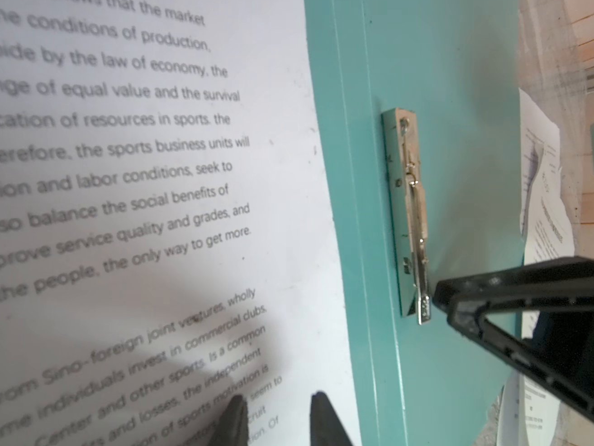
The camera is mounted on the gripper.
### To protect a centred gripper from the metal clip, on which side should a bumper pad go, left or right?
right

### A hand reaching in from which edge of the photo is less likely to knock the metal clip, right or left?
left

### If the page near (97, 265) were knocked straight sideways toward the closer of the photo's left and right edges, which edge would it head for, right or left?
left

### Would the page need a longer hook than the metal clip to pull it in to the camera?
no

